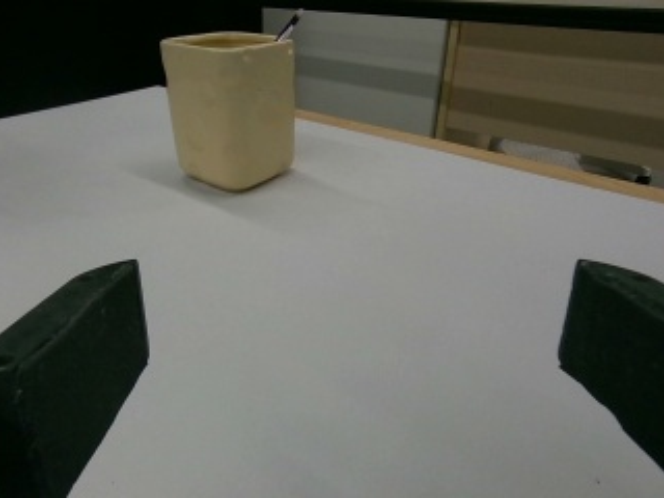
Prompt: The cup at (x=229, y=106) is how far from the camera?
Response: 323 mm.

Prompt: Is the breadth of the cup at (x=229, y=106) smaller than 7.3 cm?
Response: no

